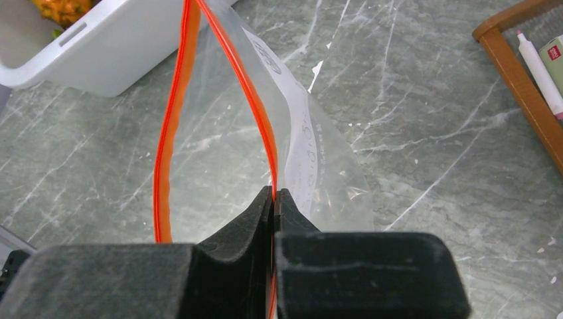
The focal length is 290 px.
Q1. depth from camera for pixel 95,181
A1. Approximately 18 inches.

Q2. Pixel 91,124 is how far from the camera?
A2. Approximately 18 inches.

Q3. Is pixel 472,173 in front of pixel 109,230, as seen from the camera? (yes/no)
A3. Yes.

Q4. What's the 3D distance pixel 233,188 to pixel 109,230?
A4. Approximately 8 inches.

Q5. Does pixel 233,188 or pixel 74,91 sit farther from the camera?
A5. Pixel 74,91.

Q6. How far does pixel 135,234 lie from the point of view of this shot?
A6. Approximately 17 inches.

